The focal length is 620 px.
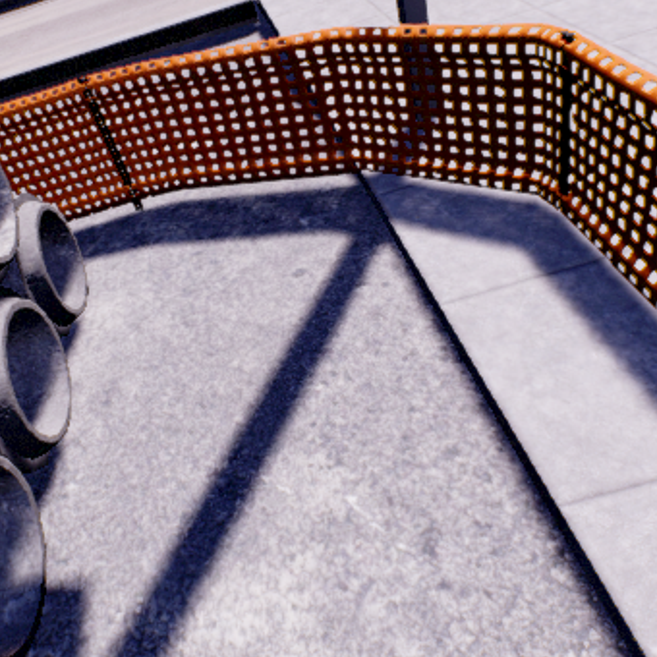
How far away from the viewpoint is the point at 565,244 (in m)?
3.82

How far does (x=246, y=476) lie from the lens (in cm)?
327

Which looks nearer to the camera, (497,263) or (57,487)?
(57,487)

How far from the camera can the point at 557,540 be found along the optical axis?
2.84 meters

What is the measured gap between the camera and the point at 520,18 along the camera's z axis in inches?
248

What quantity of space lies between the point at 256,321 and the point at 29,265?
152cm

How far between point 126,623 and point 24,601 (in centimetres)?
52

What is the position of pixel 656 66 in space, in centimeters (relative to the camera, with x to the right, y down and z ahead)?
(258, -212, 506)

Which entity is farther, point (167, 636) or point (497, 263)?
point (497, 263)

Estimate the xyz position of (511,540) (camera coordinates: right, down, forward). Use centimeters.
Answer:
(73, 84, 286)

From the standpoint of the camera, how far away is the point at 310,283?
4.22 metres

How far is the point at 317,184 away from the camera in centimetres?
507

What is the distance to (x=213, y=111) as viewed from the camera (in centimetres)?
468

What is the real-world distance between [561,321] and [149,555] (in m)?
2.37

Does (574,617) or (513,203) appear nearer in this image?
(574,617)

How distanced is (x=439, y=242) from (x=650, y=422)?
1.58 meters

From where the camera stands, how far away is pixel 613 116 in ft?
10.4

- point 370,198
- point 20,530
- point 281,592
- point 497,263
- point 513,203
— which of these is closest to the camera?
point 281,592

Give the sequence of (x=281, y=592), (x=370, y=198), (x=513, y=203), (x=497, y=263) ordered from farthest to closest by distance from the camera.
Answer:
1. (x=370, y=198)
2. (x=513, y=203)
3. (x=497, y=263)
4. (x=281, y=592)

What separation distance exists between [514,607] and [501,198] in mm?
2522

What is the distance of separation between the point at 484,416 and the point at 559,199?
158cm

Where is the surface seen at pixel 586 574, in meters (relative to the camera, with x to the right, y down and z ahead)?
(0.96, 0.91, 2.72)

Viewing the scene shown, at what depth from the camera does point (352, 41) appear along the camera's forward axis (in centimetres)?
405
